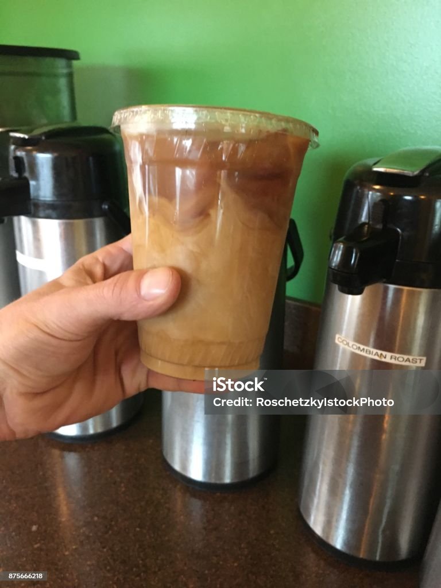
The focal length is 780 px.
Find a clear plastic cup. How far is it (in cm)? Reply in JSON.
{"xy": [211, 225], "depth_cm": 34.4}
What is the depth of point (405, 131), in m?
0.49
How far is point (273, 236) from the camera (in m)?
0.36
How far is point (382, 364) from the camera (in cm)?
40.8
